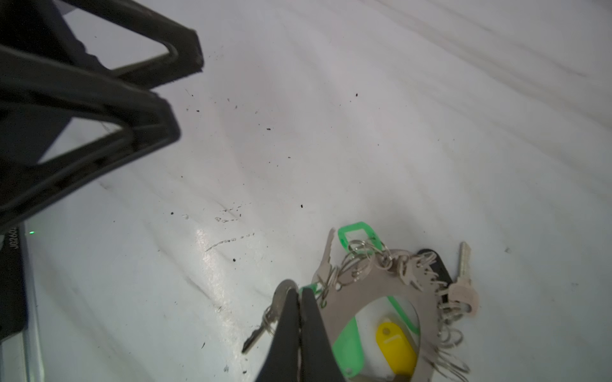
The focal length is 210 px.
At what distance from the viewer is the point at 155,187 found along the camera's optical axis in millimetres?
228

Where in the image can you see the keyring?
(374,287)

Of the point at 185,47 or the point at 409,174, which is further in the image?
the point at 409,174

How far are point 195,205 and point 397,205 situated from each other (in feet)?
0.65

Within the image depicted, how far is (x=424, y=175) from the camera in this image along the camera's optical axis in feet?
0.66

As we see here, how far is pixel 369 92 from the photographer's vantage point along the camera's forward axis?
0.743 ft

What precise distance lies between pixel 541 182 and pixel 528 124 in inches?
2.05

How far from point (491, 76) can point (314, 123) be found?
18.4cm

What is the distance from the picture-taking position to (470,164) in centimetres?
19.9

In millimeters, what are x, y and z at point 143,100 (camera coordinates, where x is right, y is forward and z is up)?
(-46, 64, 22)

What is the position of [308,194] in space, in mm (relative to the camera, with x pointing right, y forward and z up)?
(10, 209, -12)

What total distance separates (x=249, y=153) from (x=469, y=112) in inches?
8.80

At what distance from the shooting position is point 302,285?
0.632ft

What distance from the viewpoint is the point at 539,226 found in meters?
0.18

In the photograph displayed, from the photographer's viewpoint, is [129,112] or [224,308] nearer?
[129,112]

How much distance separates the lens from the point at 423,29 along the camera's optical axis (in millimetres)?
236

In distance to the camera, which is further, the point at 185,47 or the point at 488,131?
the point at 488,131

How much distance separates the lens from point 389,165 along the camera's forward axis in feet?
0.68
